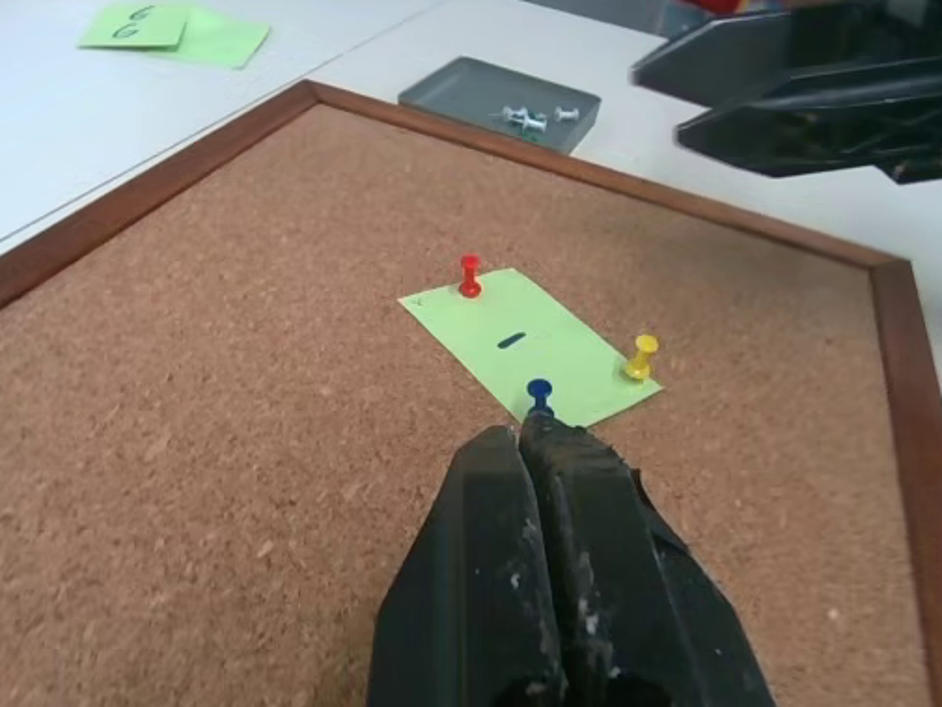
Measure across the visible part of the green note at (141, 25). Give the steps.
Physical size ~ 5.1 cm
Edges: (92, 25), (185, 25)
Size in pixels = 185 - 92 = 93 px
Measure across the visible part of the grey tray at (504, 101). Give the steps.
Physical size ~ 9.8 cm
Edges: (425, 77), (590, 127)
Size in pixels = sqrt((590 - 425)**2 + (127 - 77)**2) = 172 px
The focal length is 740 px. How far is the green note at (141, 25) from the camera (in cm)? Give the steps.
Depth = focal length * physical size / size in pixels = 740 * 5.1 / 93 = 40.6 cm
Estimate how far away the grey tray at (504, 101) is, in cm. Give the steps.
Depth = focal length * physical size / size in pixels = 740 * 9.8 / 172 = 42.2 cm
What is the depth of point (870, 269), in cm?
31.0
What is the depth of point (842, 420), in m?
0.229
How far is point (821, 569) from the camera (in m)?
0.183
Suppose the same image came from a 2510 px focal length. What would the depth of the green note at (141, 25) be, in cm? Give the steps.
Depth = focal length * physical size / size in pixels = 2510 * 5.1 / 93 = 137.6 cm
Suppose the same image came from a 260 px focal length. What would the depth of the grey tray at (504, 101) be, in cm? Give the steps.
Depth = focal length * physical size / size in pixels = 260 * 9.8 / 172 = 14.8 cm
